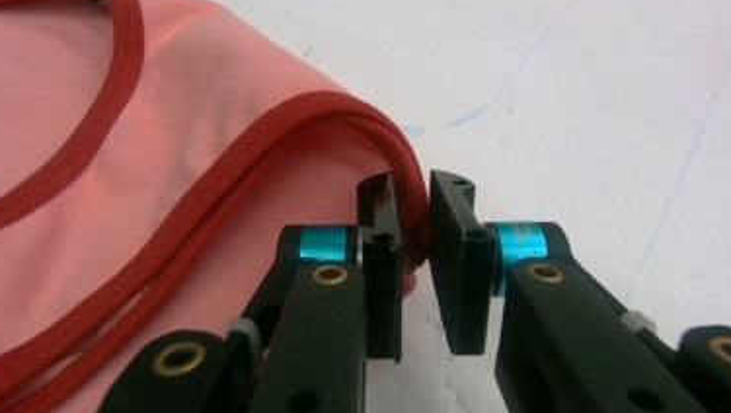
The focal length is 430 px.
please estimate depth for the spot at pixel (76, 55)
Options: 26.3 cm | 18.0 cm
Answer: 18.0 cm
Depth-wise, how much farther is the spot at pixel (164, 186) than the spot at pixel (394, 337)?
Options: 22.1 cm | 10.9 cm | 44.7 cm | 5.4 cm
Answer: 5.4 cm
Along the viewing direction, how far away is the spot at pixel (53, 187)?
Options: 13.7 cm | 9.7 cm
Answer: 13.7 cm
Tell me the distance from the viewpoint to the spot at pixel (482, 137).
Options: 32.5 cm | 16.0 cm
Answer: 16.0 cm
